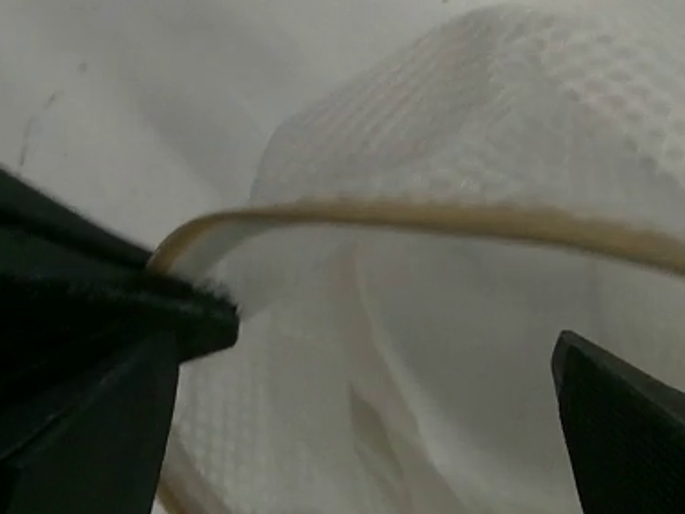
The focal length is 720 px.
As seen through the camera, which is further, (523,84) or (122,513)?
(523,84)

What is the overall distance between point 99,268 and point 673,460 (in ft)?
0.384

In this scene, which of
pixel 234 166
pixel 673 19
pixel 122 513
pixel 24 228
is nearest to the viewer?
pixel 122 513

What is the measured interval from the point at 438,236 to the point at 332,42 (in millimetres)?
83

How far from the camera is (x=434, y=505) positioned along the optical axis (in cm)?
24.5

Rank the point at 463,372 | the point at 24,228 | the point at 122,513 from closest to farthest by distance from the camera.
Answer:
the point at 122,513 → the point at 24,228 → the point at 463,372

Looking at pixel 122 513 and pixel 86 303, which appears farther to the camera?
pixel 86 303

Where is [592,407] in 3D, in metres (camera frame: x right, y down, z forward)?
(0.042, 0.025, 0.119)

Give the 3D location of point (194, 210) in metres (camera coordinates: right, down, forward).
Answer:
(-0.061, -0.019, 0.297)

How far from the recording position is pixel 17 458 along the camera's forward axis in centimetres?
8.3

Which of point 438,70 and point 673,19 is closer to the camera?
point 673,19

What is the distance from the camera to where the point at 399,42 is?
255 mm

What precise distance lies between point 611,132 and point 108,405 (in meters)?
0.180

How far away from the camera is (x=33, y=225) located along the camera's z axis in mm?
147

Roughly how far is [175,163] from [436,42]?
11.9 cm

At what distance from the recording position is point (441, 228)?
0.818 ft

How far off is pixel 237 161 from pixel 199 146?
0.064 feet

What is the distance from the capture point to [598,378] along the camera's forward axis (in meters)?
0.116

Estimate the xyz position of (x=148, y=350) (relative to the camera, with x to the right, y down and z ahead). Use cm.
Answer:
(-3.5, 1.7, 13.0)

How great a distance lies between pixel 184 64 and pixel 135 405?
0.204 meters

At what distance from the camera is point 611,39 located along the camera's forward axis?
225 millimetres

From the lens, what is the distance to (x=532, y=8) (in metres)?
0.235

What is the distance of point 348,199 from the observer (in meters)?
0.261
